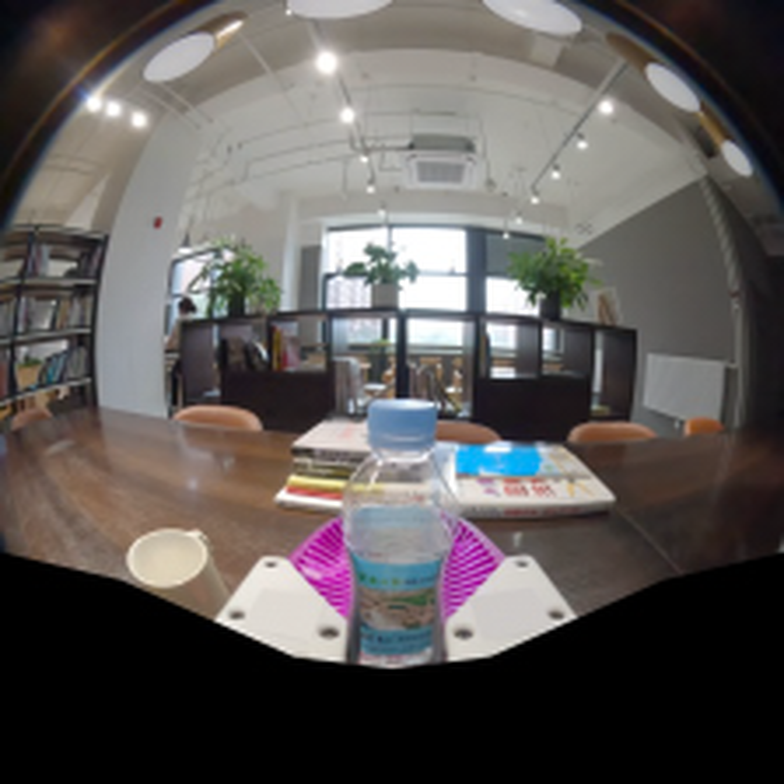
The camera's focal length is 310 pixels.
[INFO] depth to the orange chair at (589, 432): 80.3 cm
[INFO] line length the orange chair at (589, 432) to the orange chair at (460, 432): 42.5 cm
